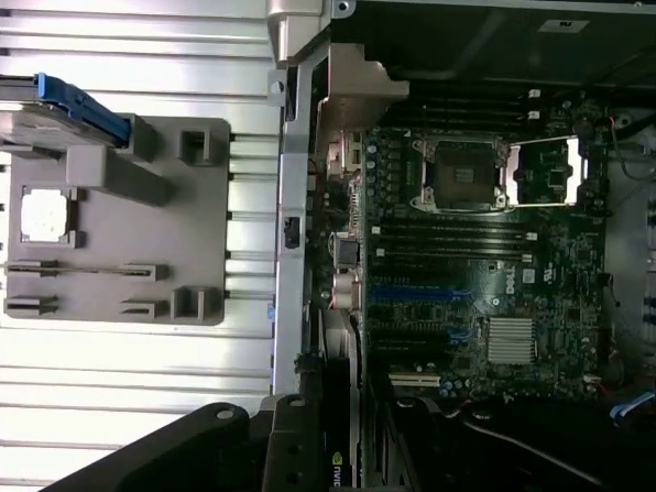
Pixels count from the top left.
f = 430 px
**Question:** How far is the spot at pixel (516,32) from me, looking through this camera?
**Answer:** 0.327 m

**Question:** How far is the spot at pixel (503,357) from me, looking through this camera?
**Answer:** 0.418 m

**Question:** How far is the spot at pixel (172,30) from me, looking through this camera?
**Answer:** 0.434 m

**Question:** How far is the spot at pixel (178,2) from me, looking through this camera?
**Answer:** 0.434 m

